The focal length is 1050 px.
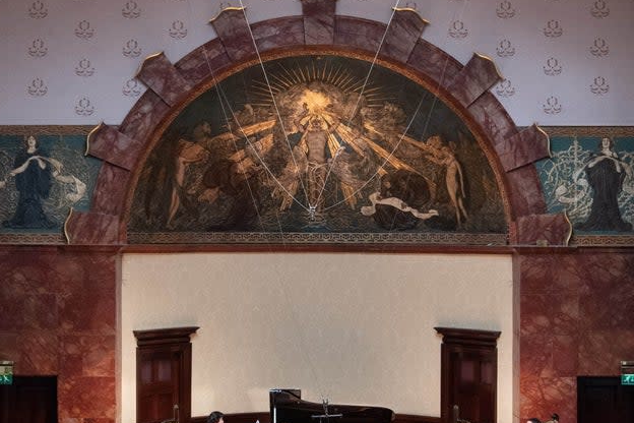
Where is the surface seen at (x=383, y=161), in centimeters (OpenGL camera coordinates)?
(112, 85, -1759)

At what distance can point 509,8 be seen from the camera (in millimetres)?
16568

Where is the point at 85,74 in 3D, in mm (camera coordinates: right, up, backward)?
(-3666, 2167, -16677)

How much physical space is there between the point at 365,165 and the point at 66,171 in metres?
4.88

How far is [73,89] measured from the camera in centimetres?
1668

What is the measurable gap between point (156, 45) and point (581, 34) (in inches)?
265

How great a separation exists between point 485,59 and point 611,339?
485 cm

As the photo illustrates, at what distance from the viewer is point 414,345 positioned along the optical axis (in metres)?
18.7

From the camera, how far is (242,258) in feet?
61.1

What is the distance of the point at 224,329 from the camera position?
61.5 feet

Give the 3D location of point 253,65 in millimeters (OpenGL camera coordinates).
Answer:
(-1020, 2345, -16872)

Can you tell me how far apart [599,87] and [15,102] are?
9286mm

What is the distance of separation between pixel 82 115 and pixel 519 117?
6938 mm

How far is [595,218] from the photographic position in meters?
16.5

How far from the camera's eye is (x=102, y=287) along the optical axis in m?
16.6

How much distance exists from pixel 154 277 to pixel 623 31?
8709mm

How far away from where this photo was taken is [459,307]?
18087mm

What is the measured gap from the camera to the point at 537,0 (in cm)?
1656
